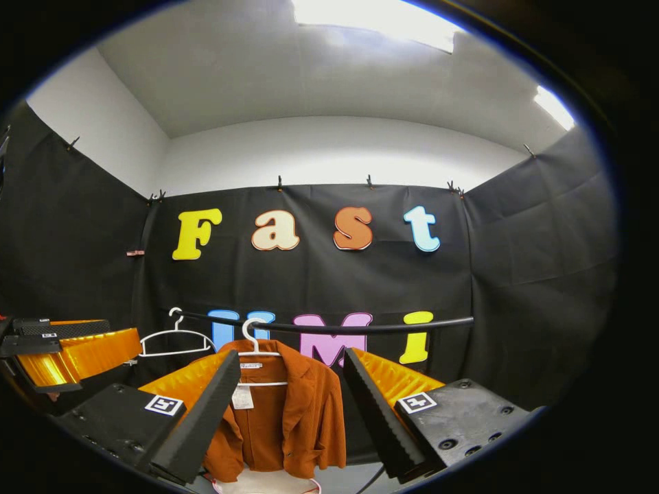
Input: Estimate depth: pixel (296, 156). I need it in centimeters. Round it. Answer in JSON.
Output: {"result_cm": 168}
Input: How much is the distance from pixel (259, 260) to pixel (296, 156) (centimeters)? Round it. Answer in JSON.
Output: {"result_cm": 119}
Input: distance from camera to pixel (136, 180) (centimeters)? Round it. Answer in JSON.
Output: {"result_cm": 128}
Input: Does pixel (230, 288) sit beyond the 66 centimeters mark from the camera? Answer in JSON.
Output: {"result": true}
